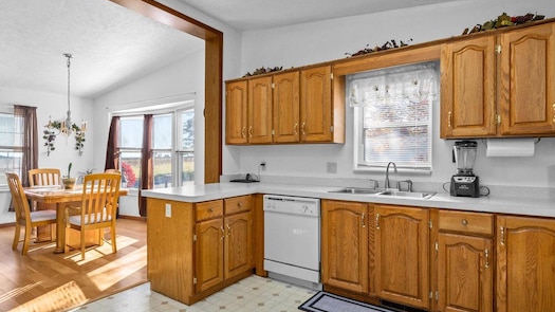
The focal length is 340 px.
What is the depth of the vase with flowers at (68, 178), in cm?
458.2
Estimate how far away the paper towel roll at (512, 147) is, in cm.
248.8
